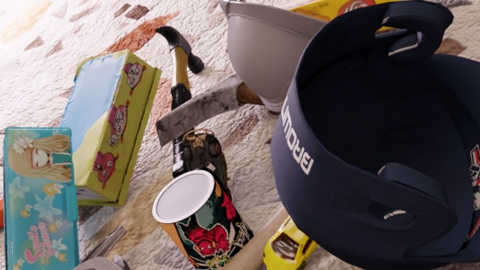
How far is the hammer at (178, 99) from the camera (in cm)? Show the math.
Edges: (164, 26), (182, 157)
Actual size parallel to the image plane: about 19.4 cm
Apparent size = sqrt((182 - 164)^2 + (157 - 26)^2) = 132 px
Focal length: about 820 px
Depth = focal length * actual size / apparent size = 820 * 19.4 / 132 = 120.5 cm
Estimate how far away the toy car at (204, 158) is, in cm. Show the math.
Edges: (212, 131), (231, 196)
Actual size parallel to the image plane: about 8.7 cm
Apparent size = sqrt((231 - 212)^2 + (196 - 131)^2) = 68 px
Depth = focal length * actual size / apparent size = 820 * 8.7 / 68 = 104.9 cm
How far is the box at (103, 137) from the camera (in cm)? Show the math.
Edges: (124, 50), (80, 205)
Actual size parallel to the image plane: about 23.9 cm
Apparent size = sqrt((124 - 80)^2 + (205 - 50)^2) = 161 px
Depth = focal length * actual size / apparent size = 820 * 23.9 / 161 = 121.7 cm
